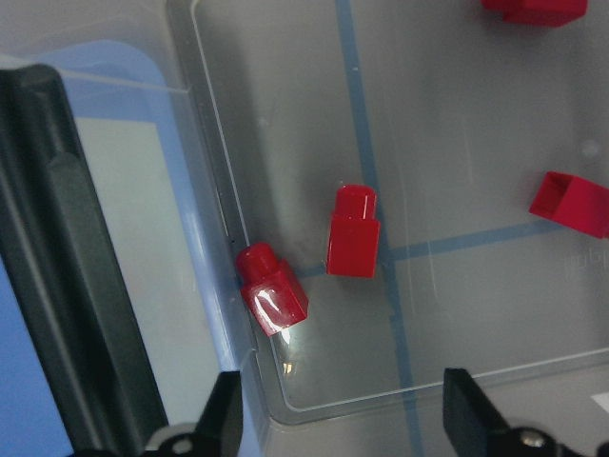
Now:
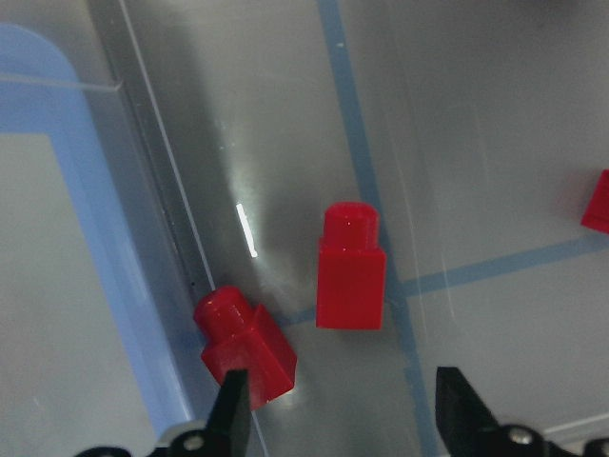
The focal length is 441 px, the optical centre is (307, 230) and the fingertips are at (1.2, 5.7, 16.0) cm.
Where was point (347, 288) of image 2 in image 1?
[350, 246]
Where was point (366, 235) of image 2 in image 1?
[366, 209]
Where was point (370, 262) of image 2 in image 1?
[368, 227]
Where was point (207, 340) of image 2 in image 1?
[245, 280]
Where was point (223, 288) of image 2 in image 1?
[257, 244]
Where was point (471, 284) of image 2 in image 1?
[444, 254]
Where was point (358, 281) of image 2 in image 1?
[358, 241]
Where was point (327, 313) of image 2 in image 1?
[334, 264]
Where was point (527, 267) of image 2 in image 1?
[488, 243]
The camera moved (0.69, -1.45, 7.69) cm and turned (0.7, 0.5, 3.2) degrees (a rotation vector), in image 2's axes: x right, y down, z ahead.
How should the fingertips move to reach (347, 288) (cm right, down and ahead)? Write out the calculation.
In image 1: (350, 246)
Lens distortion: small
Corrected for the turn = (350, 246) rotated by (-0.7, -0.5, -3.2) degrees = (347, 249)
Parallax in y = 249 - 288 = -39 px
Pixels from centre = 249 - 230 = 19 px
Depth = (focal length · move down - pixels from centre · move ahead) / parallax = (441 · (-1.45) - 19 · 7.69) / (-39) = (-639.45 - 146.11) / (-39) = -785.56 / (-39) = 20.1 cm
Right of the camera = (x - centre x) · depth / focal length = (347 - 307) · 20.1 / 441 = 1.8 cm
Down from the camera = (y - centre y) · depth / focal length = (288 - 230) · 20.1 / 441 = 2.6 cm
From the fingertips = (right, down, depth) - fingertips = (1.8, 2.6, 20.1) - (1.2, 5.7, 16.0) = (0.6, -3.1, 4.1) cm
Between the fingers? no
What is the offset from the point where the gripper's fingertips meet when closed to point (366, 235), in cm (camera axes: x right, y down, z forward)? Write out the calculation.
In image 1: (366, 209)
Lens distortion: small
Corrected for the turn = (366, 209) rotated by (-0.7, -0.5, -3.2) degrees = (361, 211)
Parallax in y = 211 - 235 = -24 px
Pixels from centre = 211 - 230 = -19 px
Depth = (focal length · move down - pixels from centre · move ahead) / parallax = (441 · (-1.45) - (-19) · 7.69) / (-24) = (-639.45 - (-146.11)) / (-24) = -493.34 / (-24) = 20.6 cm
Right of the camera = (x - centre x) · depth / focal length = (366 - 307) · 20.6 / 441 = 2.8 cm
Down from the camera = (y - centre y) · depth / focal length = (235 - 230) · 20.6 / 441 = 0.2 cm
From the fingertips = (right, down, depth) - fingertips = (2.8, 0.2, 20.6) - (1.2, 5.7, 16.0) = (1.6, -5.5, 4.6) cm
Between the fingers? no
